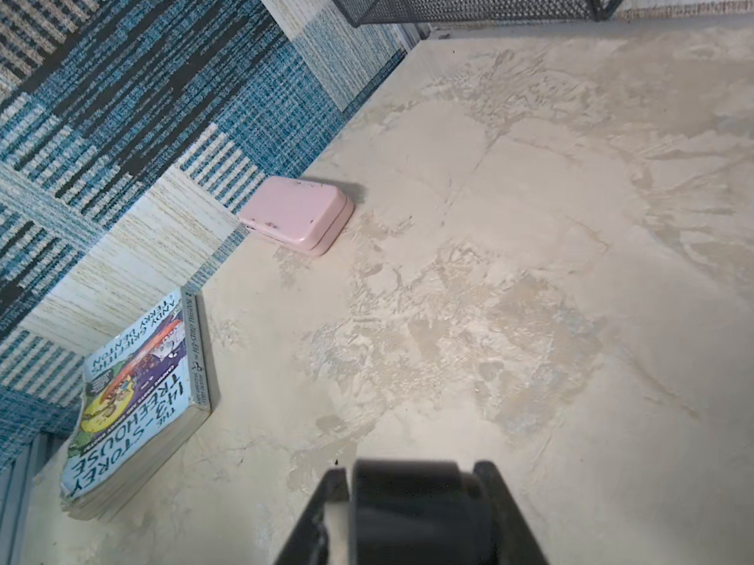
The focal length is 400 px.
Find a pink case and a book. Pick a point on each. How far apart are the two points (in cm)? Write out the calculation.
Pink case: at (297, 214), depth ≈ 40.0 cm
Book: at (139, 401), depth ≈ 38.1 cm
Offset across the image ≈ 22.2 cm
Depth offset = 40.0 − 38.1 = 1.9 cm
Straight-line distance = √(offset across the image² + depth offset²) = √(22.2² + 1.9²) = 22.3 cm
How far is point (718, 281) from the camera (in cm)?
19.6
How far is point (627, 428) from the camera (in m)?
0.183
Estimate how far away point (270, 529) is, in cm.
25.7
